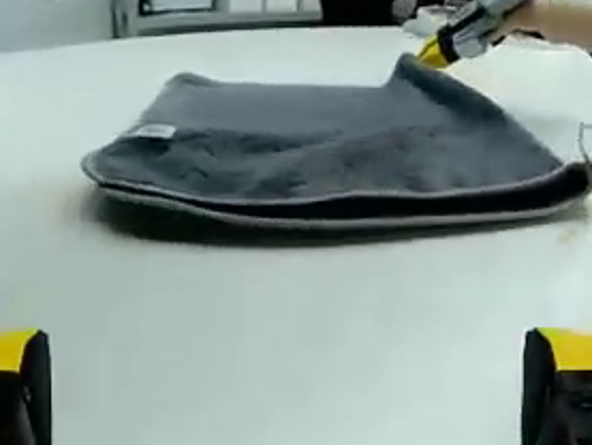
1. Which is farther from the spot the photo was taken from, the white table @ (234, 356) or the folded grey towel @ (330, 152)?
The folded grey towel is further away.
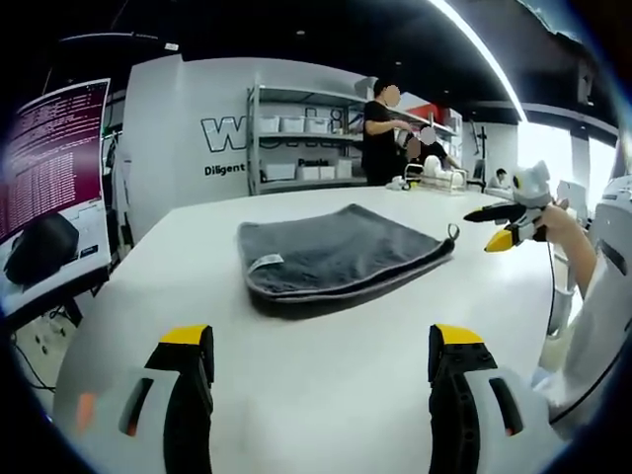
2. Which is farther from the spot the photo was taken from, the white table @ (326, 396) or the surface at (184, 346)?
The white table @ (326, 396) is further away.
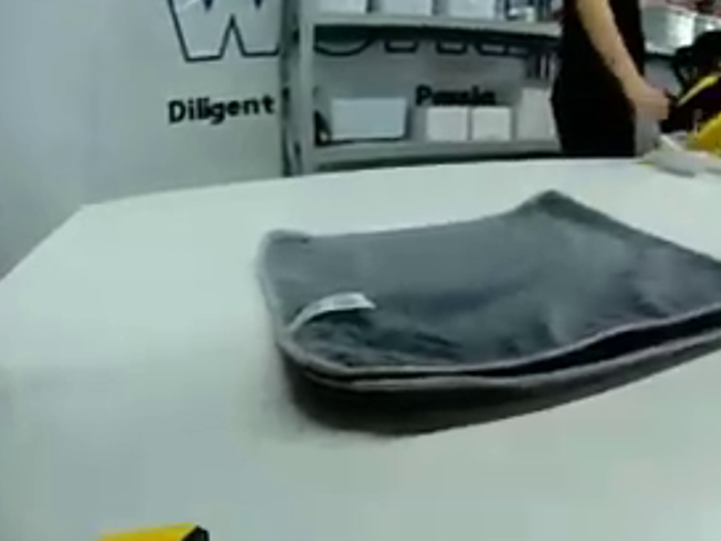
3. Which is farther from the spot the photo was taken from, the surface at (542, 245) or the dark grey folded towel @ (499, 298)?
The surface at (542, 245) is further away.
